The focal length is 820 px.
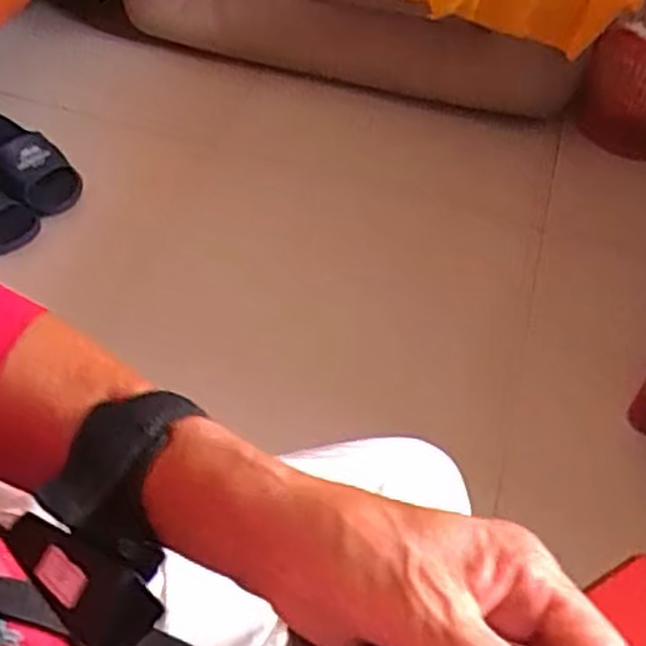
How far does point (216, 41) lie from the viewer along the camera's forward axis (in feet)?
5.402

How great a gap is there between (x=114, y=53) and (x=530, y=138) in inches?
34.69

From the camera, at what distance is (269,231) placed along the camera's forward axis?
60.53 inches

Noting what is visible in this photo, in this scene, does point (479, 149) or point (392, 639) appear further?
point (479, 149)

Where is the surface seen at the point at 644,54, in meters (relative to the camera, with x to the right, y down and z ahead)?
(0.549, -0.461, 1.393)

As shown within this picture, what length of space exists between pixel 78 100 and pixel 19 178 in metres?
0.298

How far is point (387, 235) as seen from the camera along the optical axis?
156.7 centimetres

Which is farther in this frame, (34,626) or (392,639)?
(34,626)

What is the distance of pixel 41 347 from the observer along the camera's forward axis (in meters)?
0.357

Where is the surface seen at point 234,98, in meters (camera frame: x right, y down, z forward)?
(-0.181, -0.459, 1.649)

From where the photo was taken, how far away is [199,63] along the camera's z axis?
1.683 metres

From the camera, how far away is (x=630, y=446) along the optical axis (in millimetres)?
1261

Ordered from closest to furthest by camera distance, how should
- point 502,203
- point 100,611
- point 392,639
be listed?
point 392,639 < point 100,611 < point 502,203

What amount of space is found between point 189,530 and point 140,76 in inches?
59.77

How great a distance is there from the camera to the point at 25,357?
1.157 ft

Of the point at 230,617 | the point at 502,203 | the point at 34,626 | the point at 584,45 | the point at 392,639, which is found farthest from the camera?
the point at 502,203

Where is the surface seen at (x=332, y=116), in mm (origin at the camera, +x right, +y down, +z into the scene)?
(20, -416, 1634)

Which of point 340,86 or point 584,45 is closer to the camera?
point 584,45

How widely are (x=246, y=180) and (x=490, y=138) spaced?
49.0cm

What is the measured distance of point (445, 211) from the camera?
157.9 centimetres

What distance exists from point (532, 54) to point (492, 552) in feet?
4.463

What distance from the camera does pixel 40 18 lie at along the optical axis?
1.706 metres

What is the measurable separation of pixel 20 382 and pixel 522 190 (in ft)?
4.447
